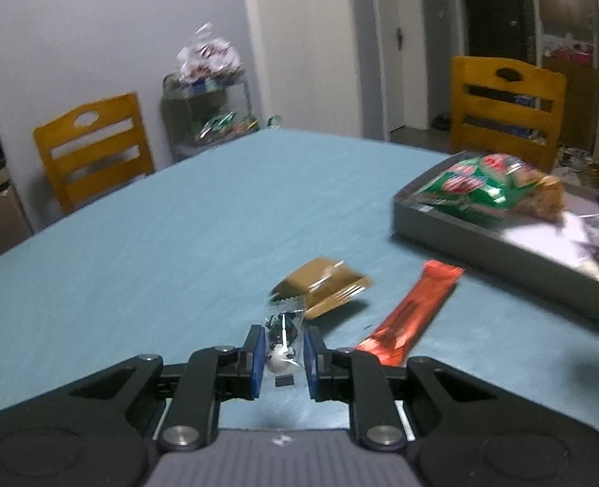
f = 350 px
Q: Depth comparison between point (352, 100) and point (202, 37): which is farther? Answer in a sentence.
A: Point (352, 100) lies farther out.
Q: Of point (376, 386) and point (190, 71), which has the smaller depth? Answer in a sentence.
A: Point (376, 386) is in front.
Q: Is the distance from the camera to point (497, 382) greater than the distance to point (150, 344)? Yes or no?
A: no
